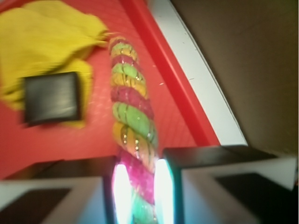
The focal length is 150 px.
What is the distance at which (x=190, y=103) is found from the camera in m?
0.152

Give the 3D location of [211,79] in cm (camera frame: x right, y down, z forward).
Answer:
(8.1, -4.1, 17.8)

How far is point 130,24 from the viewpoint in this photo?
16.1 cm

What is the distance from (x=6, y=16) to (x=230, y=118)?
0.260 m

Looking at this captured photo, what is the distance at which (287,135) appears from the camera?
5.28 inches

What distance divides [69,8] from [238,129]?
23.0 cm

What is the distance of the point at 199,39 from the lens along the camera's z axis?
17.0 cm

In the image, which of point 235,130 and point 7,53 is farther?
point 235,130

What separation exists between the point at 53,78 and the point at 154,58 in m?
0.098

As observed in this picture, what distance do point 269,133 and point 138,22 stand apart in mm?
179

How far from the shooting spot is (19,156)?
0.138 metres

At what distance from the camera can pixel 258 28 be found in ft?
0.367

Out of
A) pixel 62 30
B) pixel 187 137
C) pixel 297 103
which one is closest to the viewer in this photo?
pixel 297 103

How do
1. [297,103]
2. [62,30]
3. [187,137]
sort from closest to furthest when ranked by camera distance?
[297,103], [62,30], [187,137]

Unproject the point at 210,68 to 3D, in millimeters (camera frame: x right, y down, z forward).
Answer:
(80, -53, 177)

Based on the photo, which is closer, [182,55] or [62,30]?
[62,30]

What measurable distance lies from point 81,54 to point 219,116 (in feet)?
0.538

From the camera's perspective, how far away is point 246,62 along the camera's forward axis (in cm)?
13.7

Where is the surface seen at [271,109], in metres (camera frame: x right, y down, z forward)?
(0.123, -0.005, 0.138)

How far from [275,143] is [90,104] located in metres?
0.197

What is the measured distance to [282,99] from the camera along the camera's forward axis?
4.87 inches

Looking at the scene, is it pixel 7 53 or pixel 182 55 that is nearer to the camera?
pixel 7 53

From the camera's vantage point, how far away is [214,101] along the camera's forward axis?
17.8 cm
